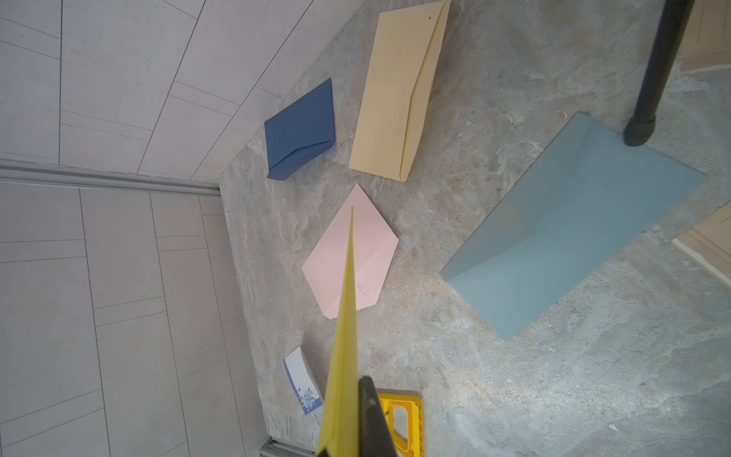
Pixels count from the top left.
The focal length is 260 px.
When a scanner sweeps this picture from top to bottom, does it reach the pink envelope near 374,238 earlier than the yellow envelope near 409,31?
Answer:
No.
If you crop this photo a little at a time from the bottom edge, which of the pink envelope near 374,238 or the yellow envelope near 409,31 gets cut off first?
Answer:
The pink envelope.
